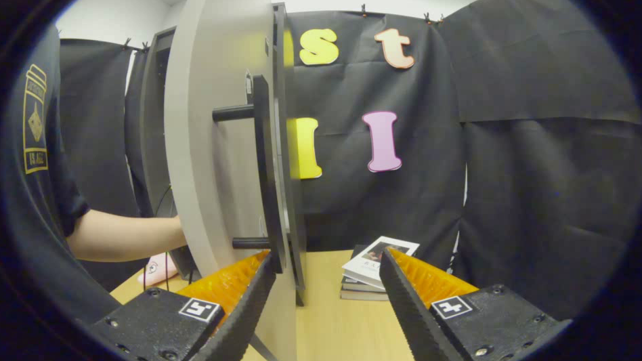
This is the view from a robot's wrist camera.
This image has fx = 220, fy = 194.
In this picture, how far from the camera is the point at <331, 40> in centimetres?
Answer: 78.9 centimetres.
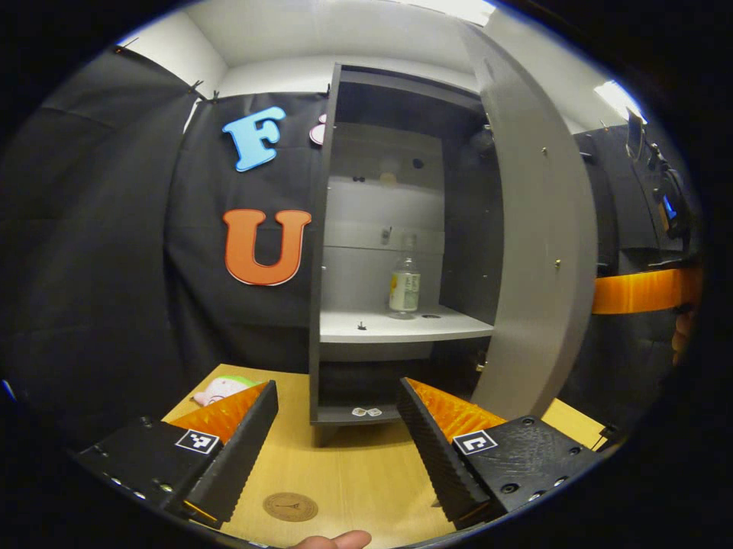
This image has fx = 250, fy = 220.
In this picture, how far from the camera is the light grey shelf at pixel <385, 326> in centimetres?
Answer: 41.5 centimetres.
